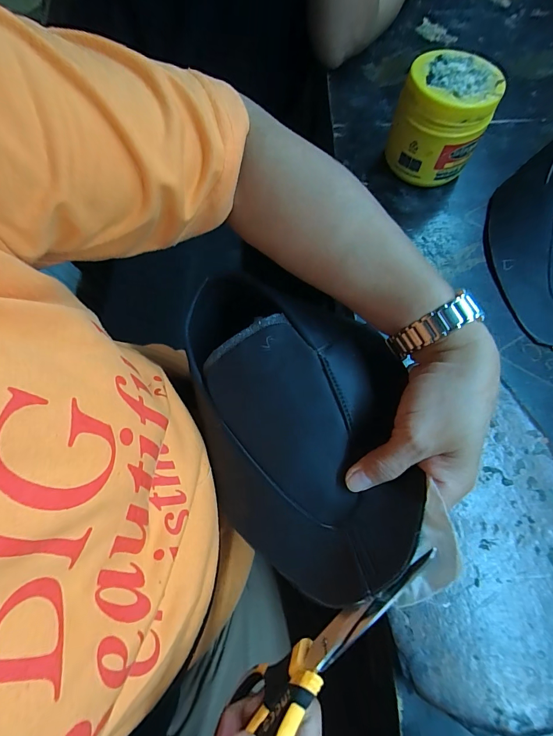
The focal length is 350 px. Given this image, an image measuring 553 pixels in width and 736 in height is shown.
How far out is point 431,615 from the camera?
25.9cm

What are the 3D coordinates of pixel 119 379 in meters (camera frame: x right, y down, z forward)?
(-0.089, 0.007, 0.198)

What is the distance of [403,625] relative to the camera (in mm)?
256

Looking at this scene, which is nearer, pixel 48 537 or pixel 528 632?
pixel 48 537

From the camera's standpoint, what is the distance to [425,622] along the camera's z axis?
258 millimetres

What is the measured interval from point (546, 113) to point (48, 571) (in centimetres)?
66.9

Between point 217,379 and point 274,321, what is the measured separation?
0.206 ft

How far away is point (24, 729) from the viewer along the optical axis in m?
0.14

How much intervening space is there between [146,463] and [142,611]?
8.1 cm

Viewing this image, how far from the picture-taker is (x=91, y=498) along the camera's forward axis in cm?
16.6

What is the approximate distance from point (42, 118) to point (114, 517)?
0.19 metres

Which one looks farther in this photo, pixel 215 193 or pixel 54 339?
pixel 215 193

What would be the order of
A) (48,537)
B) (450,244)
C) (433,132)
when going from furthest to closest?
1. (450,244)
2. (433,132)
3. (48,537)

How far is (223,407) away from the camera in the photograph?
0.889 ft

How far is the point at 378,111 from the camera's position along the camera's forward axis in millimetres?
450

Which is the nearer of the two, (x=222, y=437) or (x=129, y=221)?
(x=129, y=221)

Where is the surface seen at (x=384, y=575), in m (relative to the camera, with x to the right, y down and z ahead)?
(0.061, 0.117, 0.197)

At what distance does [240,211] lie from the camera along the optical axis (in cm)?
23.7

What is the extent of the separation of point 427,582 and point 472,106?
1.274ft

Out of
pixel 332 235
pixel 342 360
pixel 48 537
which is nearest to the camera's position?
pixel 48 537

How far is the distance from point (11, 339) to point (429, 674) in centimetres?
33.5

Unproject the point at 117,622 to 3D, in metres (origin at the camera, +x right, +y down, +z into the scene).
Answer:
(-0.083, 0.133, 0.183)

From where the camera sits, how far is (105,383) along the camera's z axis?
0.19m
